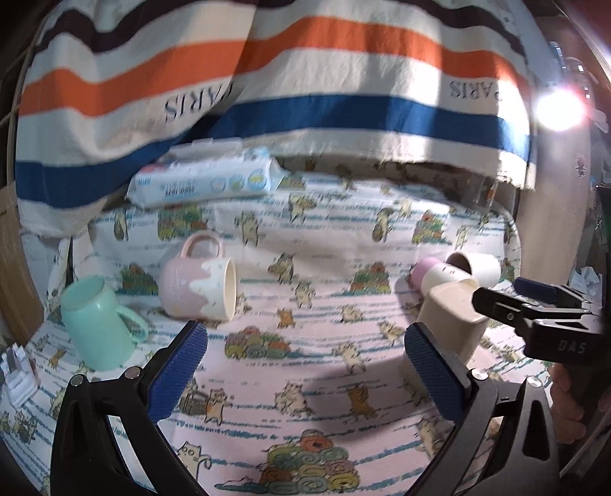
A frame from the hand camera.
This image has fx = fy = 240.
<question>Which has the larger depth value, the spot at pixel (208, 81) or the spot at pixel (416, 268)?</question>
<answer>I think the spot at pixel (416, 268).</answer>
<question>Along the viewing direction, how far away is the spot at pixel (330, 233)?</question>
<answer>It's roughly 33.8 cm from the lens.</answer>
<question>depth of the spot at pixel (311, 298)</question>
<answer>Roughly 36.0 cm from the viewpoint.</answer>
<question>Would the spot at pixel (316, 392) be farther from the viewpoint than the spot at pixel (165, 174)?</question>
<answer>No.</answer>
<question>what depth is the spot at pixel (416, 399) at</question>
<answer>I'd say 18.8 cm.</answer>
